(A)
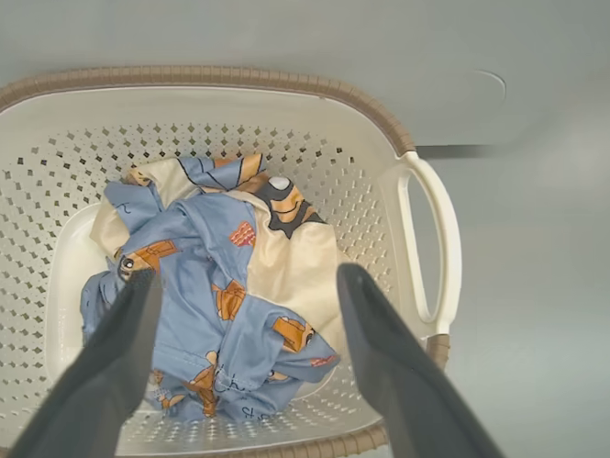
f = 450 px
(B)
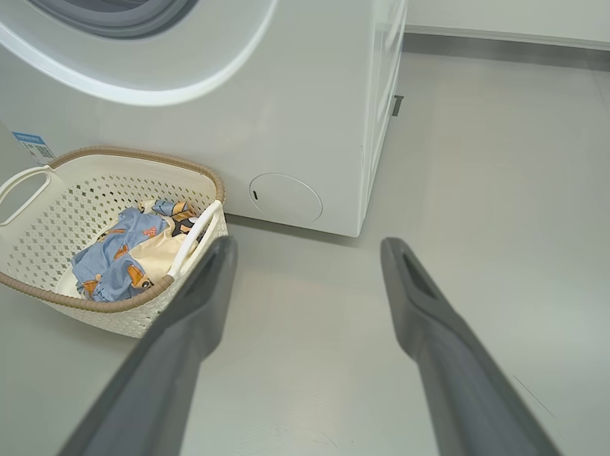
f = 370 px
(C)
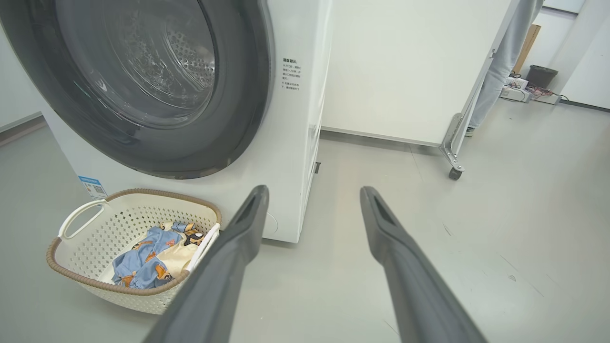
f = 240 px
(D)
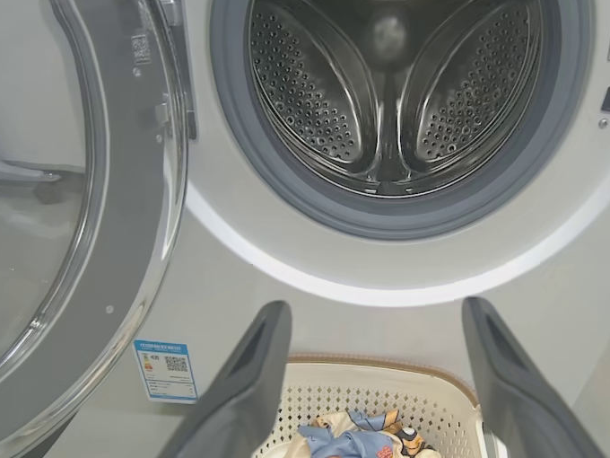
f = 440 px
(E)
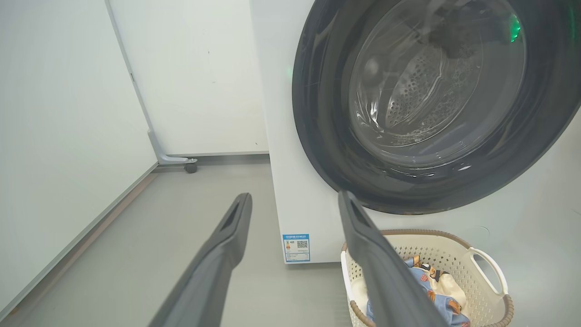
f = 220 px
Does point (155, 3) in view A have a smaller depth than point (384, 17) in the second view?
yes
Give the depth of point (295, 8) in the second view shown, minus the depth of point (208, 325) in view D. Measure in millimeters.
-245 mm
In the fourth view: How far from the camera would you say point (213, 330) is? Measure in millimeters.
about 547 mm
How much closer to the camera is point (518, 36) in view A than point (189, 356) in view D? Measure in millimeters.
278 mm
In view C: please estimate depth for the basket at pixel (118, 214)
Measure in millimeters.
about 530 mm
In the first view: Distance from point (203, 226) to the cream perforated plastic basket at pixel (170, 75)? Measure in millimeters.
about 99 mm
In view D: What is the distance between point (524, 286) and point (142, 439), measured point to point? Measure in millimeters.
about 506 mm
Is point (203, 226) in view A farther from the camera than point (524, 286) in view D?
no
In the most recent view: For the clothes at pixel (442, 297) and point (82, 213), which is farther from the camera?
point (82, 213)
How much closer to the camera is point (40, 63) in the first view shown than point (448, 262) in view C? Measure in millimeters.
366 mm
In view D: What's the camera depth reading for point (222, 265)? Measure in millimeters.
about 498 mm
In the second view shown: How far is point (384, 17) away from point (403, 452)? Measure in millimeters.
about 433 mm
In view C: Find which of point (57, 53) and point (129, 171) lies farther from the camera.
point (129, 171)
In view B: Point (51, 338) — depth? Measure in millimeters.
about 484 mm
